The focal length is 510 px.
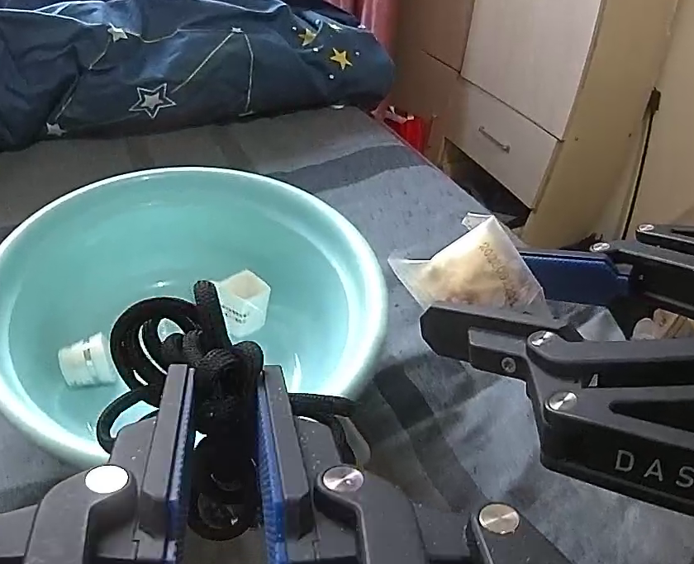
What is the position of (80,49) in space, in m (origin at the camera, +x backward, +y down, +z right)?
(-0.489, -0.275, -0.300)

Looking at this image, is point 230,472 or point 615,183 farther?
point 615,183

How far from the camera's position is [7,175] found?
496mm

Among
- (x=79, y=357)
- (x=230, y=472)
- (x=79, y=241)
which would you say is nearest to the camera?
(x=230, y=472)

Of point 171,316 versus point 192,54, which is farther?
point 192,54

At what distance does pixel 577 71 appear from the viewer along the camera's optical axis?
956 mm

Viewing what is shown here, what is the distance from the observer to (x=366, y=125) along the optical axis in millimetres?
695

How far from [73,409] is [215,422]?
0.26 meters

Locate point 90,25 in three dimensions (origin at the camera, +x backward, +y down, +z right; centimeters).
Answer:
(-48.2, -30.3, -28.5)

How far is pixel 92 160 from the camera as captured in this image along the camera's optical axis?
54.6cm

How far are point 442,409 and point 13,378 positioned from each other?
0.974 feet

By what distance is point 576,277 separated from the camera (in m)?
0.18

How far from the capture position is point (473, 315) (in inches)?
6.20

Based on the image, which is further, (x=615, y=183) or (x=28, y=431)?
(x=615, y=183)

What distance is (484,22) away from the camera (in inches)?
43.98

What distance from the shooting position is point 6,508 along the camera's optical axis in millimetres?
246

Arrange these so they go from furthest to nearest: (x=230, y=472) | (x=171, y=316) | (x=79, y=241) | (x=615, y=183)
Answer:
(x=615, y=183)
(x=79, y=241)
(x=171, y=316)
(x=230, y=472)

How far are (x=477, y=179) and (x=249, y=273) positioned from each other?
1.15 meters

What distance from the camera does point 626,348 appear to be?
0.391 ft

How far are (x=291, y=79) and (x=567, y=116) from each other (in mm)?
696

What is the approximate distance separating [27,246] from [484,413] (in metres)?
0.37

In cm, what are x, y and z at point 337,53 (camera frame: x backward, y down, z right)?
(-67.2, -32.1, -0.2)

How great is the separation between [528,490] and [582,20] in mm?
966
